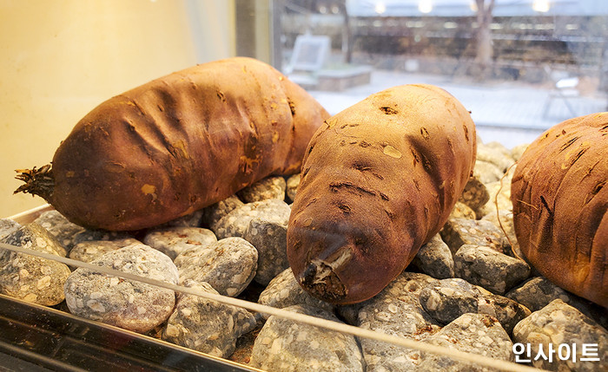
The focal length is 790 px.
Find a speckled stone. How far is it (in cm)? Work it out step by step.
Position in the image: (124, 291)
Edges: (65, 297), (176, 283)
Span in the image = √((176 − 65)² + (297 − 283)²) = 112 px
True span ≈ 4.7 cm
Distance = focal length × true span ÷ span in the image = 790 × 4.7 ÷ 112 = 33.2 cm
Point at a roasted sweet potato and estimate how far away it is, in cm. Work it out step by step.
Position in the image: (179, 146)
Edges: (17, 190), (312, 99)
Span in the image = √((312 − 17)² + (190 − 99)²) = 309 px
True span ≈ 15.9 cm
Distance = focal length × true span ÷ span in the image = 790 × 15.9 ÷ 309 = 40.7 cm
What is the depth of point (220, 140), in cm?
41.7
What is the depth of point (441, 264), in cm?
35.2
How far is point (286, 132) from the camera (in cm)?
45.3
